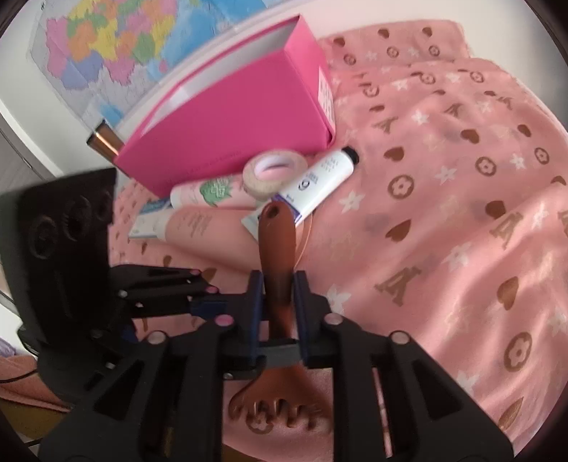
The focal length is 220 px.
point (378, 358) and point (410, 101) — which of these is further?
point (410, 101)

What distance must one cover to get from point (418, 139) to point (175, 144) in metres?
0.243

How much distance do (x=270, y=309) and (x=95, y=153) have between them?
1.102 meters

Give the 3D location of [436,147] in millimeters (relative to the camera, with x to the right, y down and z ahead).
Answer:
(125, -66, 140)

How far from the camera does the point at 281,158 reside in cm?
20.1

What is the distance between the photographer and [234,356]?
0.066 metres

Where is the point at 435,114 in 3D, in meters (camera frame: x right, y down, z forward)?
(0.147, -0.109, 0.153)

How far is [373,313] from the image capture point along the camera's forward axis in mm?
108

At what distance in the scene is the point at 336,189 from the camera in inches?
6.63

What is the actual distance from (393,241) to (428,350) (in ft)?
0.219

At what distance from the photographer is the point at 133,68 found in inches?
13.33

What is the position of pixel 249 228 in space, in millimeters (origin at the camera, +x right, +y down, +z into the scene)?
(-26, -2, 162)

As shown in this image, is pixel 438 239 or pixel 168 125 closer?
pixel 438 239

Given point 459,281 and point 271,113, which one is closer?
point 459,281

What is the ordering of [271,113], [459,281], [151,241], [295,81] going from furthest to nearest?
[151,241]
[271,113]
[295,81]
[459,281]

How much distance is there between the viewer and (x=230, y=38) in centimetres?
29.1

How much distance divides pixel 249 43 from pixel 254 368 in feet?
1.402

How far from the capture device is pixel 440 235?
0.107m

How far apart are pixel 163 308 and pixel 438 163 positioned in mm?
220

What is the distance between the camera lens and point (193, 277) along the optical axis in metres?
0.143

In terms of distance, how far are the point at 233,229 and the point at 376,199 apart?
0.360 feet

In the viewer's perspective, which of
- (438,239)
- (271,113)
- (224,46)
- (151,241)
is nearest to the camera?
(438,239)

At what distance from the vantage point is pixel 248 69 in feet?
0.430
